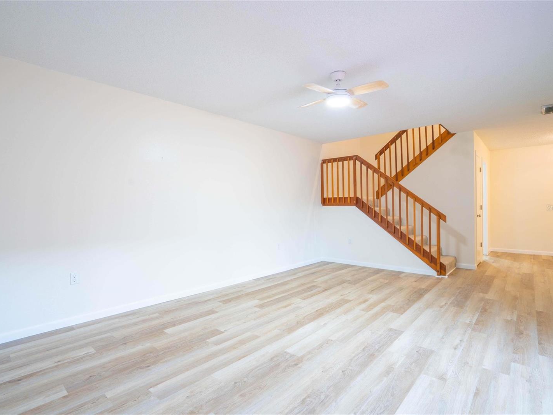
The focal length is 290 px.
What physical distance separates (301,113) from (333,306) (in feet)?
8.56

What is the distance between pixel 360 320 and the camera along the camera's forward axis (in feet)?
9.81

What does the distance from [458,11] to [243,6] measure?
143 cm

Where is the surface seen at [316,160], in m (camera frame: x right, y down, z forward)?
(0.85, -1.00, 6.20)

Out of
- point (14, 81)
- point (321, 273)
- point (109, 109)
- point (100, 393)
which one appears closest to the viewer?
point (100, 393)

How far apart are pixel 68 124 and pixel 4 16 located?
1.04 meters

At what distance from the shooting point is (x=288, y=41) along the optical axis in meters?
2.28

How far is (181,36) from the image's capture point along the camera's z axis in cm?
222

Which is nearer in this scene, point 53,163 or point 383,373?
point 383,373

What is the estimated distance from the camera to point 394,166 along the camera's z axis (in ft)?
22.0

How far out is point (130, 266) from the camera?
329cm

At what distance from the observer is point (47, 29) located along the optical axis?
6.93ft

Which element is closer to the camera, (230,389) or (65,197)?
(230,389)

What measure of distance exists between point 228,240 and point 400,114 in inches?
122

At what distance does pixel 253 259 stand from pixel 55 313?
8.84ft

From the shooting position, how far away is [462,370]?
208 centimetres

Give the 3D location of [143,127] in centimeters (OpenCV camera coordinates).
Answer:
(-158, -94, 340)

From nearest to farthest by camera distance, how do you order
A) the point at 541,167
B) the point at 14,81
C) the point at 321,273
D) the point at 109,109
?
the point at 14,81 → the point at 109,109 → the point at 321,273 → the point at 541,167

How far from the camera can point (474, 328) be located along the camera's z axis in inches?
109

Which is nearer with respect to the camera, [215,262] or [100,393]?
[100,393]

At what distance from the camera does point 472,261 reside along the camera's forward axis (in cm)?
538

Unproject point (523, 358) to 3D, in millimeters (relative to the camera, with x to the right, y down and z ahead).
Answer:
(1863, 1140, 2233)

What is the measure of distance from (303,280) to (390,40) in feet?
11.3
